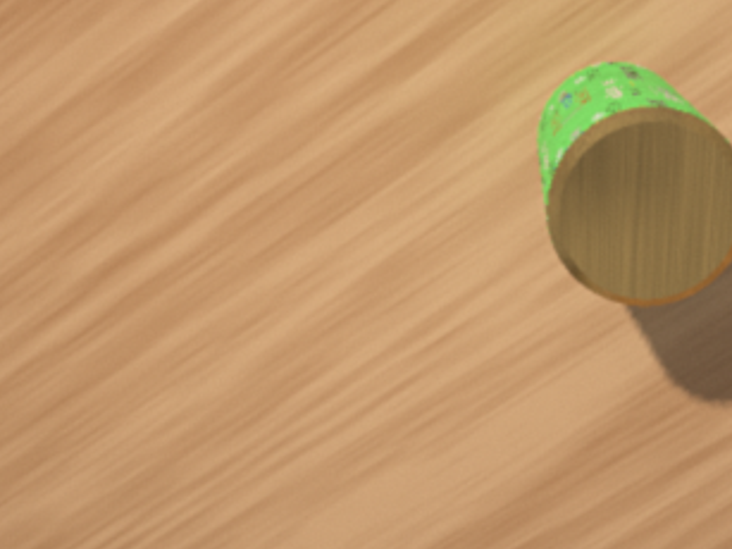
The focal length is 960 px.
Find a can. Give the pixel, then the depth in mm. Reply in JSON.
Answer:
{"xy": [637, 187], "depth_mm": 291}

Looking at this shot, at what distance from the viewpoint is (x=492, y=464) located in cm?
46.7

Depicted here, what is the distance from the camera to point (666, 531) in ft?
1.530

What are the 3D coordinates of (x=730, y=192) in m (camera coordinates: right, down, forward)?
(0.114, -0.026, 0.287)

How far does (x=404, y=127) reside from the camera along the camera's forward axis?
0.419 meters

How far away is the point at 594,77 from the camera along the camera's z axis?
363 mm

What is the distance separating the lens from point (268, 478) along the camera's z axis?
485 millimetres

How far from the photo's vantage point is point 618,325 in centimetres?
43.4

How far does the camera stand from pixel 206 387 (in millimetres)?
473

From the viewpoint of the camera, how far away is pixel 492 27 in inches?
15.76
